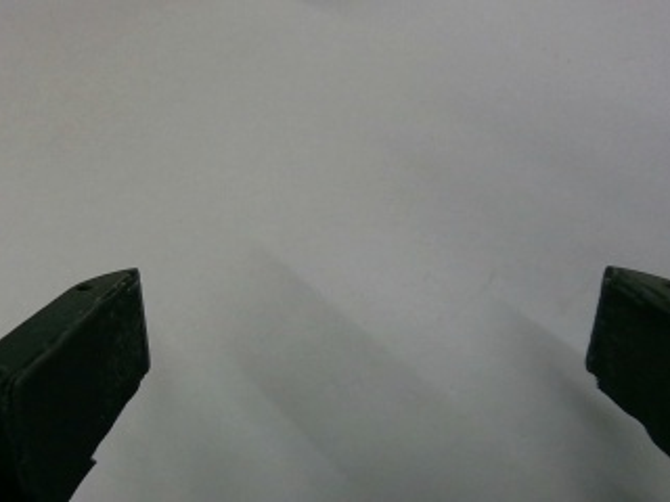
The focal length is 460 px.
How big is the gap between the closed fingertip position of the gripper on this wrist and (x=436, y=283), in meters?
0.025

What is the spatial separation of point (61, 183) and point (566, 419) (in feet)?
0.562

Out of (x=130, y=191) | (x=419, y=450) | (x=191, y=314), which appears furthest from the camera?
(x=130, y=191)

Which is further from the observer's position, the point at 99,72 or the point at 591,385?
the point at 99,72

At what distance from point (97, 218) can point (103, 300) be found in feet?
0.285

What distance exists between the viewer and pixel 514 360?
11.3 centimetres

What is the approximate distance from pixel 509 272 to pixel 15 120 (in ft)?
0.629

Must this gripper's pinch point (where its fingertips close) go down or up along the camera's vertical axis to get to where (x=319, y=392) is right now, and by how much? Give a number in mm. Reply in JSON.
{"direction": "down", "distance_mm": 29}

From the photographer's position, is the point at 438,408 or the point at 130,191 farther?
the point at 130,191

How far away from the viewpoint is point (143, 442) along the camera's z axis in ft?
0.372

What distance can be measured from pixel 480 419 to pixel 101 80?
0.607 ft

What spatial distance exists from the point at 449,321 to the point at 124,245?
10.1 cm

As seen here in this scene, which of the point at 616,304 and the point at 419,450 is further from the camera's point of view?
the point at 419,450

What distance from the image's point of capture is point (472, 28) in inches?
6.65

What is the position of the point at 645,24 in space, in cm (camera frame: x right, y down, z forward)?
(10.8, -7.9, 15.9)

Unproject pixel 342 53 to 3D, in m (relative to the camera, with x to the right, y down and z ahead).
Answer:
(0.003, -0.075, 0.171)

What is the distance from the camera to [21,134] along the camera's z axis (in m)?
0.173

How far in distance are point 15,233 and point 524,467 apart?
0.167 m

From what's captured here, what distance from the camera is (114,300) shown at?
0.077m

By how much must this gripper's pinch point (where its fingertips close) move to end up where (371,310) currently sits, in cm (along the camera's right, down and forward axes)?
(0.4, 1.0, 1.0)

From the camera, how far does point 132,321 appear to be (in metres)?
0.083

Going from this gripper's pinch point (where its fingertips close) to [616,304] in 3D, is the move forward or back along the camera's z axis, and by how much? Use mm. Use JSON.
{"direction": "back", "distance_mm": 33}

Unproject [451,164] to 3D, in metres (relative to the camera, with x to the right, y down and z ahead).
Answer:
(0.036, -0.027, 0.142)

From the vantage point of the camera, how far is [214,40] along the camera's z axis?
18.4 centimetres

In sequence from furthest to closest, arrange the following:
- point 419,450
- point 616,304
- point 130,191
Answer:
point 130,191
point 419,450
point 616,304

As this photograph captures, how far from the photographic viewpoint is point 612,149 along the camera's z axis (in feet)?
0.450

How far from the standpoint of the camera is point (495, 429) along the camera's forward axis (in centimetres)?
10.6
